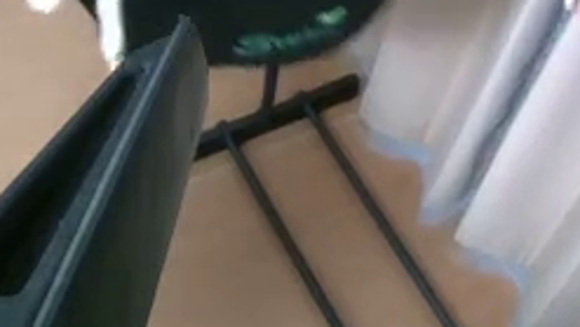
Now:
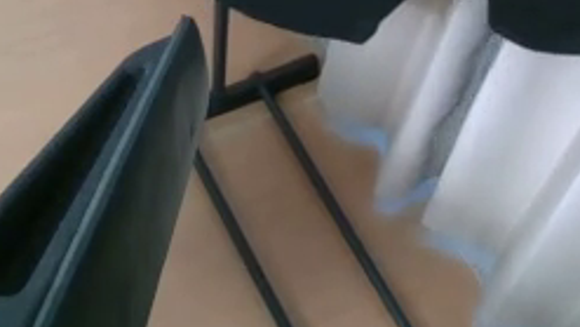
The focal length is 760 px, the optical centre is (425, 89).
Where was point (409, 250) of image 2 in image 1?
[451, 261]
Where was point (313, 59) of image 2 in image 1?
[354, 79]
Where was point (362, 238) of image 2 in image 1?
[407, 250]
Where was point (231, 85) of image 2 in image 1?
[278, 104]
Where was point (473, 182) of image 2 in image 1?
[509, 195]
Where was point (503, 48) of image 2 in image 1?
[548, 63]
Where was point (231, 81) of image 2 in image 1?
[278, 100]
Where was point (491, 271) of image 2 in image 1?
[528, 282]
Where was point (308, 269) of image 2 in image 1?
[357, 279]
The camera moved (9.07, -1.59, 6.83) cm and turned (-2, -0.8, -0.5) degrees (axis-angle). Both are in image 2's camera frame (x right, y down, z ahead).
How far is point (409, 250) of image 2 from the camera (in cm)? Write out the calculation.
Same point in image 1: (451, 261)
Lens distortion: small
With the camera's turn undone = (451, 261) rotated by (2, 0.8, 0.5) degrees = (460, 234)
Disparity in x = 460 - 409 = 51 px
Pixels from centre = 460 - 425 = 35 px
Depth = (focal length * move right - pixels from centre * move ahead) / disparity = (760 * 9.07 - 35 * 6.83) / 51 = (6893.2 - 239.05) / 51 = 6654.15 / 51 = 130.5 cm
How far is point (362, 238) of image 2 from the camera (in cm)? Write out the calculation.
Same point in image 1: (407, 250)
Lens distortion: small
With the camera's turn undone = (407, 250) rotated by (2, 0.8, 0.5) degrees = (416, 222)
Disparity in x = 416 - 362 = 54 px
Pixels from centre = 416 - 425 = -9 px
Depth = (focal length * move right - pixels from centre * move ahead) / disparity = (760 * 9.07 - (-9) * 6.83) / 54 = (6893.2 - (-61.47)) / 54 = 6954.67 / 54 = 128.8 cm
